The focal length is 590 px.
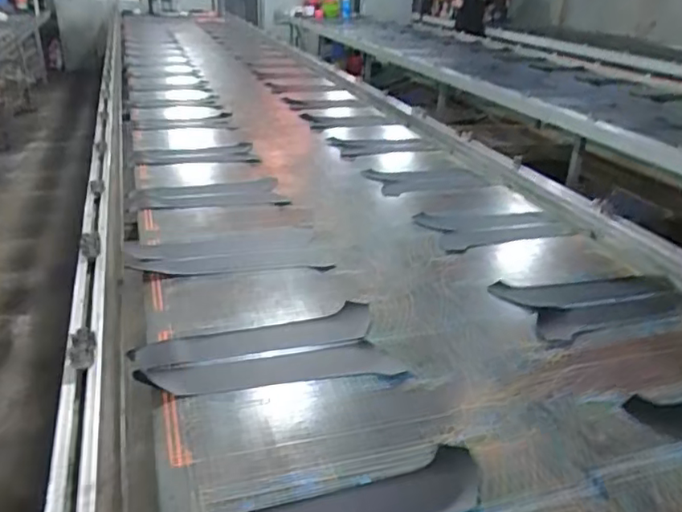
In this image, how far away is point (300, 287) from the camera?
1.266m

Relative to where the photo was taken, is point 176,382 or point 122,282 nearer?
point 176,382

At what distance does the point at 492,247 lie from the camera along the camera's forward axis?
1.510 m

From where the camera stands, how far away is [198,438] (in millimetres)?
832

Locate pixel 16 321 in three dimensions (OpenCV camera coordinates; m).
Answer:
(-1.347, 0.270, 2.446)

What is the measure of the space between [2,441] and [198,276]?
120.9 cm

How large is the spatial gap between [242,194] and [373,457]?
1.055 meters

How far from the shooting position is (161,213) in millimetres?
1561

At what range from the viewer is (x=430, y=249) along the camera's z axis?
144.5 cm

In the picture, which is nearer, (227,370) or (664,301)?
(227,370)

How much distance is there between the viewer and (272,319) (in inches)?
44.76

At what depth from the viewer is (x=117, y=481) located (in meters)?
0.768

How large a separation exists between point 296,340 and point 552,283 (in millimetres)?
627

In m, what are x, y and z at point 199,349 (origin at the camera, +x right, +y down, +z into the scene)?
(-0.245, 0.161, 1.023)

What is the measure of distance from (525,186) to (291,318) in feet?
3.801

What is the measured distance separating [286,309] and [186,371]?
26.9 cm

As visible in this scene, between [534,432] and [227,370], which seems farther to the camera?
[227,370]

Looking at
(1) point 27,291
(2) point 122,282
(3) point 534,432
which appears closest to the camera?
(3) point 534,432

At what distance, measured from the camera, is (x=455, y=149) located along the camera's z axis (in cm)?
232.5

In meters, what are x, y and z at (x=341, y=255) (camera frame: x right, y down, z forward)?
(0.002, -0.002, 1.401)

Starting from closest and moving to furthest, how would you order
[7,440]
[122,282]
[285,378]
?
[285,378] < [122,282] < [7,440]

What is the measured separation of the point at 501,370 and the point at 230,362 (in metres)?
0.461

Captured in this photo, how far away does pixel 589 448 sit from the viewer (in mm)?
843
